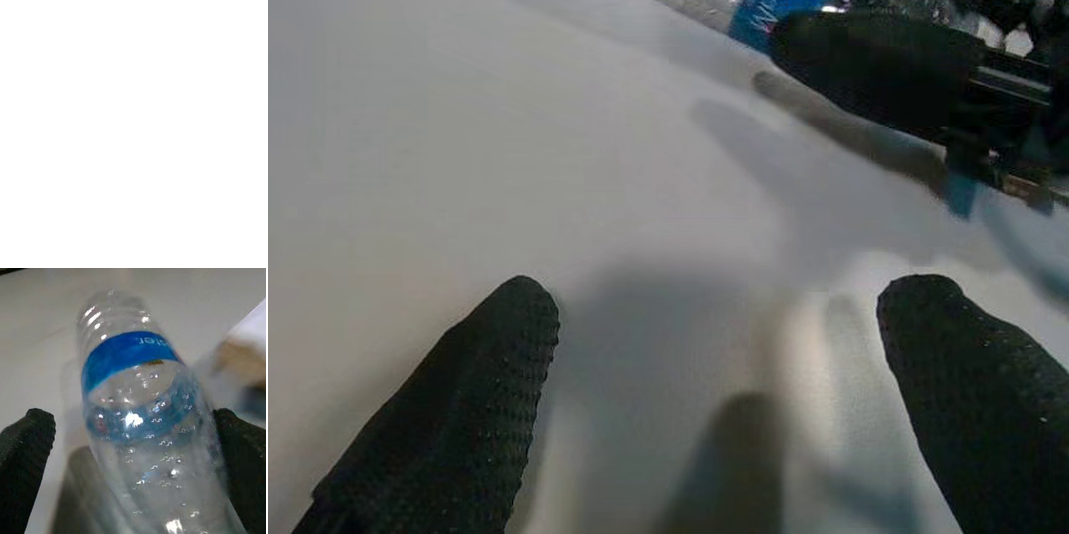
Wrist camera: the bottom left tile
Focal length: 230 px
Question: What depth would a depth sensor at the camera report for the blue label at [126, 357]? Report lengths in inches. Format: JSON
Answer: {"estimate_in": 3.6}

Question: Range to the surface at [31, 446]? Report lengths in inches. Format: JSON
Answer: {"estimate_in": 2.9}

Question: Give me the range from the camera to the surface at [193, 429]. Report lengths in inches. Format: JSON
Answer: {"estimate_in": 3.2}

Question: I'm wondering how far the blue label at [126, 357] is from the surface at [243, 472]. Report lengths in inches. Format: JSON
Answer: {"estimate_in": 2.3}

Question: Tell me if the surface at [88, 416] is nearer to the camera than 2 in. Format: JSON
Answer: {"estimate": false}

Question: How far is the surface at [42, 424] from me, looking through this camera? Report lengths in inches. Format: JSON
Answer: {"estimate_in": 3.4}

